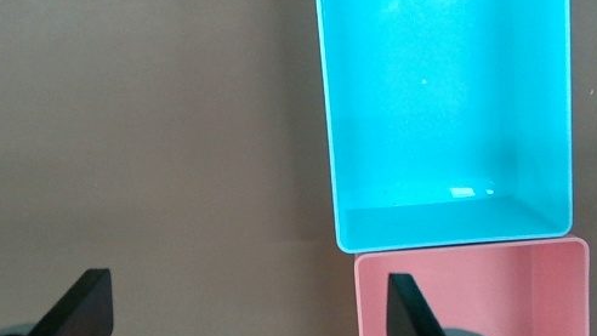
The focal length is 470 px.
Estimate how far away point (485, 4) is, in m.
0.536
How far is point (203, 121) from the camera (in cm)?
57.0
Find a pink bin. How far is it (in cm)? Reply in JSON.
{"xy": [517, 292], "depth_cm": 58.2}
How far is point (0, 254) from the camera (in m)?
0.605
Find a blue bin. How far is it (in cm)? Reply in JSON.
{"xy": [444, 16], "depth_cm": 54.0}
